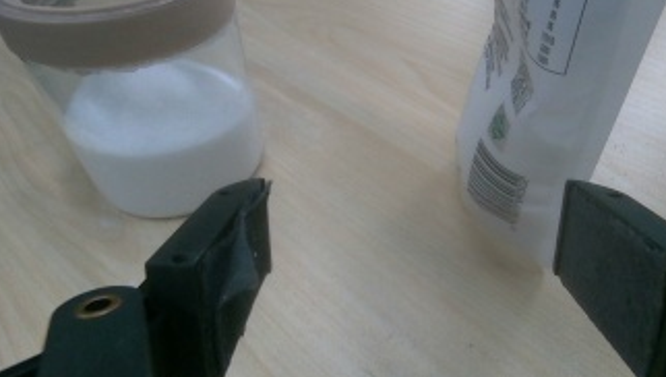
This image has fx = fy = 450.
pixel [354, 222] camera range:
19.7 cm
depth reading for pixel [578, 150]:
12.5 cm
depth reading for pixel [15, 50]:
15.5 cm
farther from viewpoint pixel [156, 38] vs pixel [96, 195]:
pixel [96, 195]
